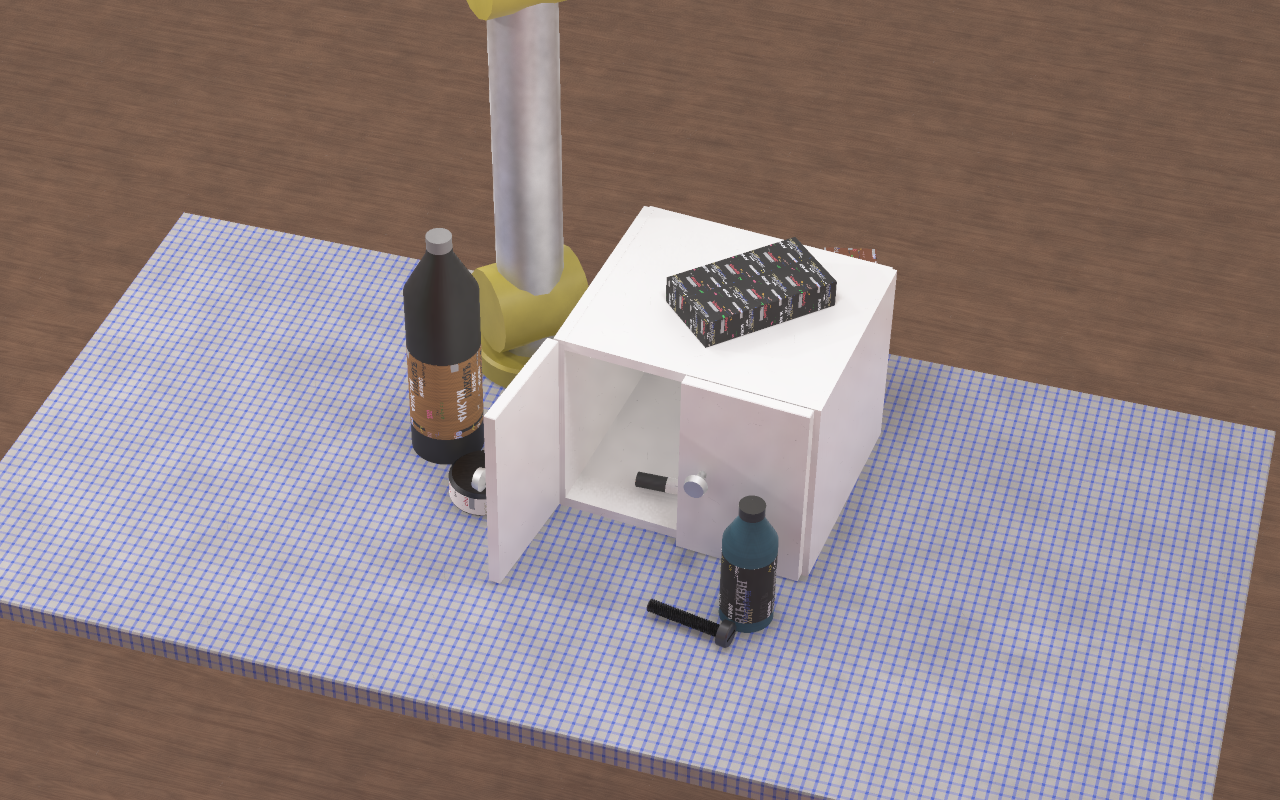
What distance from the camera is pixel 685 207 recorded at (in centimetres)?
493.5

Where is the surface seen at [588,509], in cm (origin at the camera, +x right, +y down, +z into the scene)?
(-6.1, 12.9, 301.2)

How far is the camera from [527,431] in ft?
9.369

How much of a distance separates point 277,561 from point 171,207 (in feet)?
6.886

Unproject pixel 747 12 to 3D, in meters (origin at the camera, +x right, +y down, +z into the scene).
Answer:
(0.229, -0.827, 5.466)

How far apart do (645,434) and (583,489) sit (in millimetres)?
123

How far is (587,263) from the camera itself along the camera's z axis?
4.798 m

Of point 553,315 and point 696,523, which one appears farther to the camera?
point 553,315

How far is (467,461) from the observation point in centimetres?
302.8

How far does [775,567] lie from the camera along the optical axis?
111.40 inches

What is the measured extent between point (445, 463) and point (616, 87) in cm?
229.2

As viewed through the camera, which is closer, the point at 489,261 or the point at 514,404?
the point at 514,404

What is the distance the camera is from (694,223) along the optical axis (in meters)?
3.027

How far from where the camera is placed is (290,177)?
4.991m

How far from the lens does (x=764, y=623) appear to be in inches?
113.02

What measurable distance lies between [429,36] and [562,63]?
0.297 metres

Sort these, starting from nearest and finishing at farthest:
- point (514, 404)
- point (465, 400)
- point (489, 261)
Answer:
point (514, 404) → point (465, 400) → point (489, 261)

